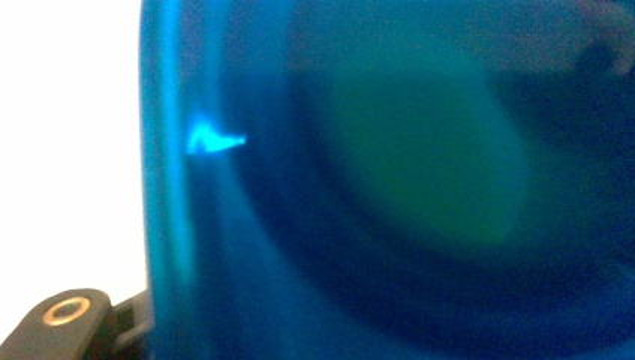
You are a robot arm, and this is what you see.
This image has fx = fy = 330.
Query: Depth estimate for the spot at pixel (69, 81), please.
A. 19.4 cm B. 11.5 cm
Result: A. 19.4 cm
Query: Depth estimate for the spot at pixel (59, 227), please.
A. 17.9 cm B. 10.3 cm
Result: A. 17.9 cm
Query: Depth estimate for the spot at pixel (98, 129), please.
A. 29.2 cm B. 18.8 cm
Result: B. 18.8 cm
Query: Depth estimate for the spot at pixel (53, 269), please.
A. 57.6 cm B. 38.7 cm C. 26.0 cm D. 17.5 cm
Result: D. 17.5 cm
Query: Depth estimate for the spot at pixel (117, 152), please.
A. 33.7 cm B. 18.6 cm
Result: B. 18.6 cm
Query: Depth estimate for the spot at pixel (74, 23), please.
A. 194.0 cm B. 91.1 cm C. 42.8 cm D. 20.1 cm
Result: D. 20.1 cm
